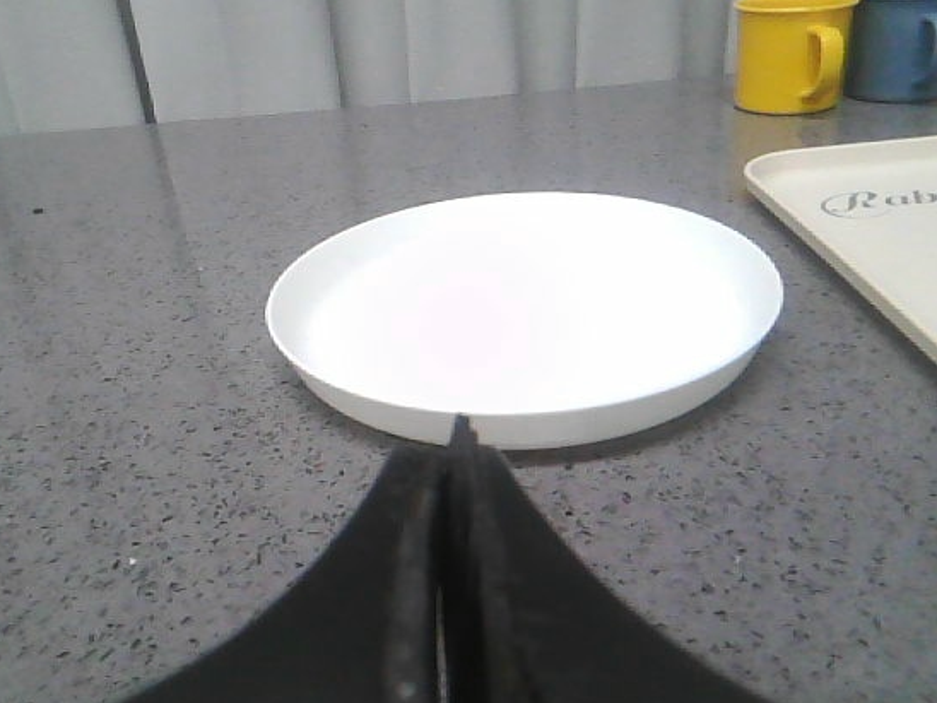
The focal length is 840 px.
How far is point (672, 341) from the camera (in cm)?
30.0
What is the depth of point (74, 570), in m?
0.221
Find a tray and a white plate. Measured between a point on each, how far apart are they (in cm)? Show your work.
Tray: at (896, 212), depth: about 38.8 cm
White plate: at (561, 319), depth: about 32.3 cm
Gap in the image plane: about 16.9 cm
Depth gap = 38.8 - 32.3 = 6.5 cm
Straight-line distance = sqrt(gap in the image plane^2 + depth gap^2) = sqrt(16.9^2 + 6.5^2) = 18.1 cm
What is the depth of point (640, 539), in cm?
21.5
